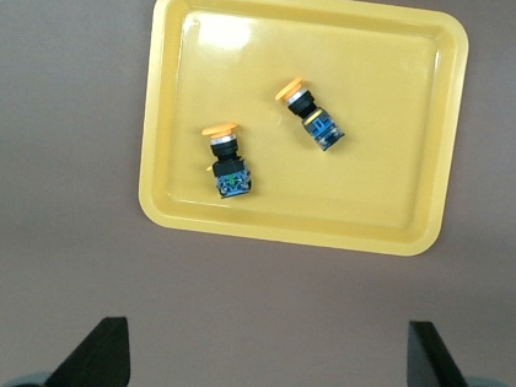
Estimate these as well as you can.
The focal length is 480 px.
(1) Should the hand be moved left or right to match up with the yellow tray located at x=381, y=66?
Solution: Right.
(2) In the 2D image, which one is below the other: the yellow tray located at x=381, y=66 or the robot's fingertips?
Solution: The robot's fingertips.
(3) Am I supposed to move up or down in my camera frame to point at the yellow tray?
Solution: Up.
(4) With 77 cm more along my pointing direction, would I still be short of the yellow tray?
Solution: No.
